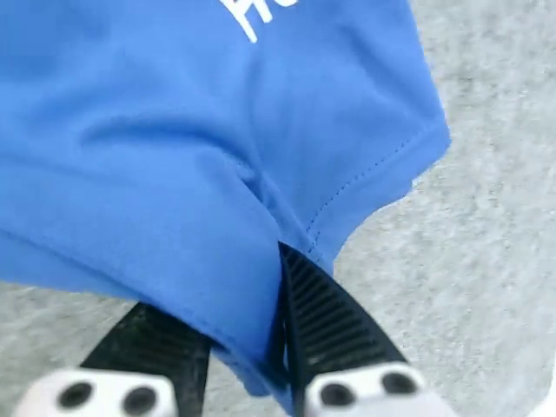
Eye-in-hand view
Which is closer: the spot at pixel (140, 143), the spot at pixel (435, 302)?
the spot at pixel (140, 143)
Depth-wise, which is further back, the spot at pixel (438, 61) or the spot at pixel (541, 366)?
the spot at pixel (541, 366)
Tell me the distance between the camera and the spot at pixel (152, 135). A rough figure will do. Don't use digits.
thirteen centimetres
Tell me how far into the scene the spot at pixel (522, 40) sits, measured from the camera. A rough figure will do. Don't use digits.
twenty centimetres
What is the distance between the camera and the spot at pixel (507, 381)? A rough figure will do. Don't use digits.
thirty-five centimetres
How far is the spot at pixel (507, 381) from the spot at pixel (152, 135)? A rough figure will do. Don't use digits.
thirty-eight centimetres
Give me the direct distance from the spot at pixel (541, 366) to the spot at pixel (140, 143). A rough figure will do. Don't use digits.
forty-two centimetres
